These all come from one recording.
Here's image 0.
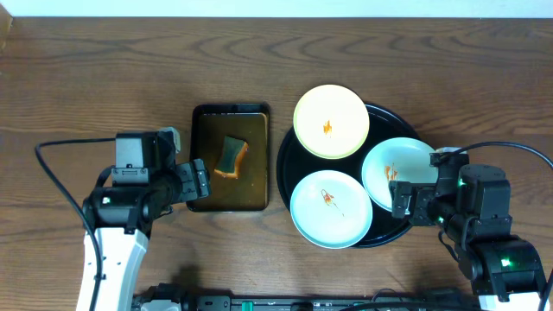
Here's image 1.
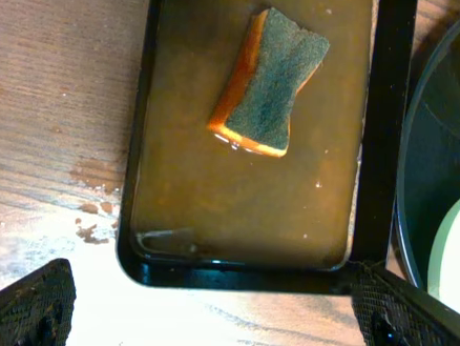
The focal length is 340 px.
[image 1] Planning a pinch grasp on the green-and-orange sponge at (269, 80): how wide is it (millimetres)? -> 47
